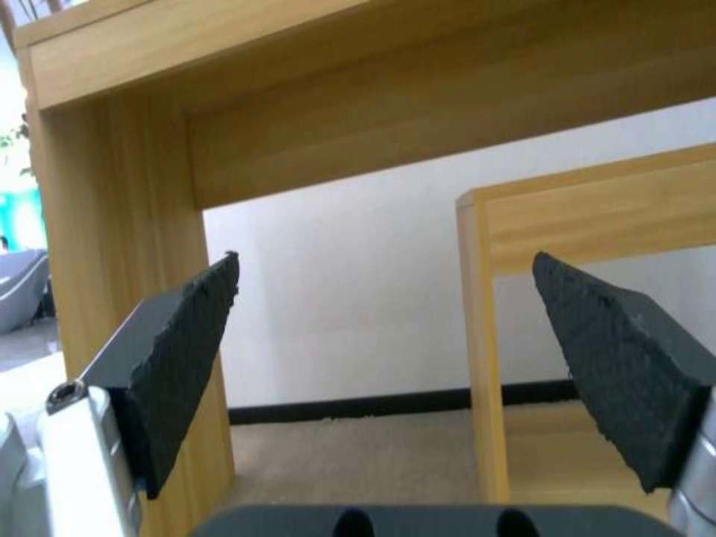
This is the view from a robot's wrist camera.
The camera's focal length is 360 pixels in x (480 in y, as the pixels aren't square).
Operator: So which is further, the point at column 306, row 24 or the point at column 643, row 303?
Robot: point at column 306, row 24
Operator: What is the direct line distance between the point at column 643, row 303 and the point at column 81, row 230? In cm, please. Roughly is fine. Just the number.
Robot: 79
Operator: Less than 100 centimeters from the camera: is that where the point at column 81, row 230 is?
Robot: Yes
Operator: Along the viewing direction, how far away is the point at column 395, row 332? In cm, please. Roughly is fine. Just the number.
Robot: 111
Operator: Estimate the distance between the camera and the point at column 342, row 404. In cm, please. Roughly is fine. Just the number.
Robot: 116
Operator: From this vantage point, how far off is the point at column 415, row 140? In cm, please. Roughly is fine. Just the number.
Robot: 77
Operator: In this picture, how far from the camera is the point at column 360, row 350? In cm, please. Roughly is fine. Just the number.
Robot: 114
